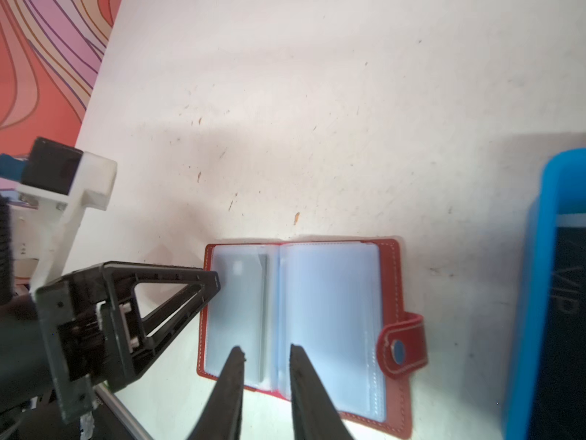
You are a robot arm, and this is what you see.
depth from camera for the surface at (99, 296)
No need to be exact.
13 cm

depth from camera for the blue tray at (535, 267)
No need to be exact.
11 cm

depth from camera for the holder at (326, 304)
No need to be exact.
17 cm

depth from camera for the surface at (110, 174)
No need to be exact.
15 cm

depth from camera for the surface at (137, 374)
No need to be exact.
14 cm

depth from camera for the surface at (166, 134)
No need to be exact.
29 cm

